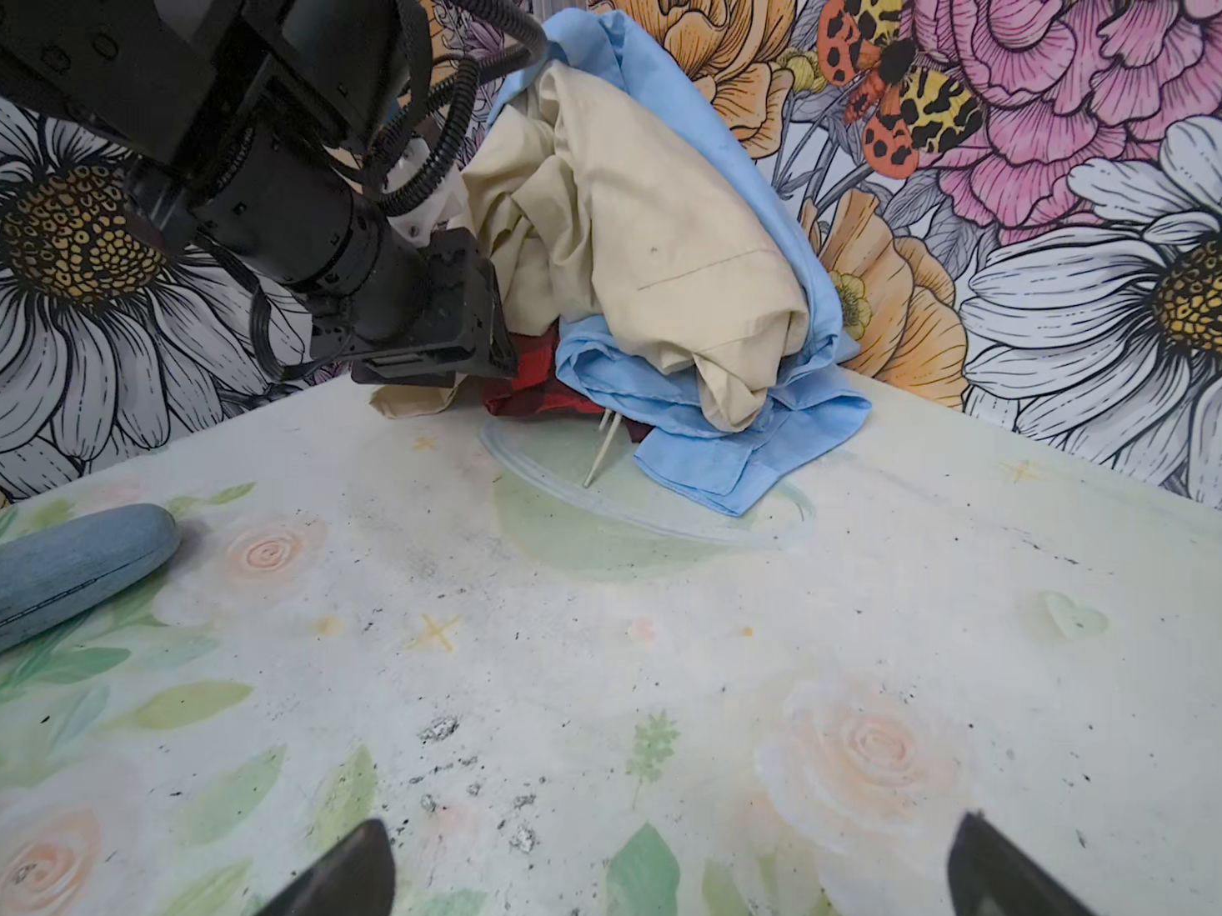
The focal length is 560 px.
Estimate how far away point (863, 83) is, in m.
0.450
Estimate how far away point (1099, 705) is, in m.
0.291
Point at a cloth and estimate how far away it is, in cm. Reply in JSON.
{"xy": [615, 227], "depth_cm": 38.0}
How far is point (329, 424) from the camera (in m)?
0.466
